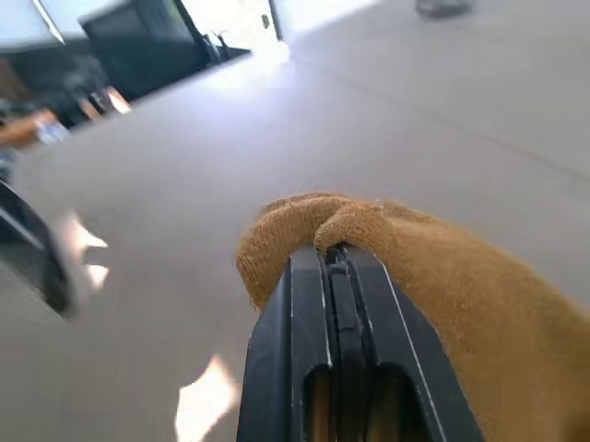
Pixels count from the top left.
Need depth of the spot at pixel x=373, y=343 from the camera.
61 millimeters

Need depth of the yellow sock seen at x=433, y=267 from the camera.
105 millimeters

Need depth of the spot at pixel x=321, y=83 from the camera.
508 millimeters

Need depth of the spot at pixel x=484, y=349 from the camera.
99 millimeters

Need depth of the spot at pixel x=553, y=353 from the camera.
108 millimeters

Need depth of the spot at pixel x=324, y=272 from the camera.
77 millimeters

